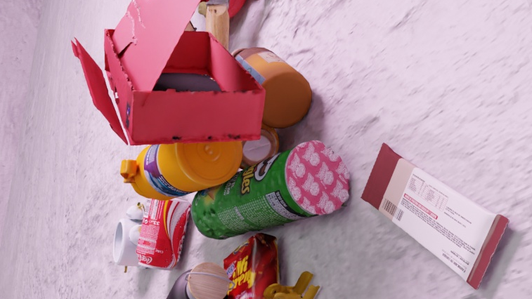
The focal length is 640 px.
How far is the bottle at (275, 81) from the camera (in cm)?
76.1
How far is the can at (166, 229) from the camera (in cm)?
93.3
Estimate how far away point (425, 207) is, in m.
0.504
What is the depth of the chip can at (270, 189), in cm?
69.0
